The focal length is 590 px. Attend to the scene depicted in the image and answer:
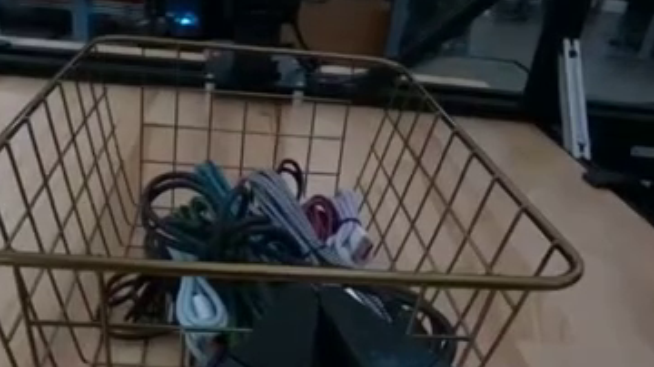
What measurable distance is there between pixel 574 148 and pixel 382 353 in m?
0.691

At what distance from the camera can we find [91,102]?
64.4cm

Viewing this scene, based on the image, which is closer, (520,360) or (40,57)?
(520,360)

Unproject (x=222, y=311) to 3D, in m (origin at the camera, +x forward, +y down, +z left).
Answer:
(0.293, 0.065, 0.054)

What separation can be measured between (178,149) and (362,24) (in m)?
2.034

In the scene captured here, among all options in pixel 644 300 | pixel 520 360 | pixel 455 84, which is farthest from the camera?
pixel 455 84

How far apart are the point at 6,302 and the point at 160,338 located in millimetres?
97

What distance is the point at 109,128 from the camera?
585mm

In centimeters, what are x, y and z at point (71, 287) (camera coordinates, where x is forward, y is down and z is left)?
(34.7, 6.4, 15.8)

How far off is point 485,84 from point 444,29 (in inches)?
6.11

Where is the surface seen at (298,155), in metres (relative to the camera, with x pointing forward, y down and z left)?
(0.586, -0.027, 0.029)

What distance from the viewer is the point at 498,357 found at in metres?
0.354

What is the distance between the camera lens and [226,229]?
0.330 meters

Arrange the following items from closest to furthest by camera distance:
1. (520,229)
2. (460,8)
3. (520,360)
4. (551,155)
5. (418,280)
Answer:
(418,280) < (520,360) < (520,229) < (551,155) < (460,8)

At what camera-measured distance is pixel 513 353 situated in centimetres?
36.0

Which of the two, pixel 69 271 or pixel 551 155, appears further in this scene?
pixel 551 155

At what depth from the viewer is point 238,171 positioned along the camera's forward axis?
20.99 inches

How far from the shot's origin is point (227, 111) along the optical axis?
2.186 ft

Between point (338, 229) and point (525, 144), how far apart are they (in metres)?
0.385

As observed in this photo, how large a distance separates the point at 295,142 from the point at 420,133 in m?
0.160

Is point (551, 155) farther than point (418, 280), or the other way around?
point (551, 155)

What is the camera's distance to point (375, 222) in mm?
479

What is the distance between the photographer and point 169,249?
341mm
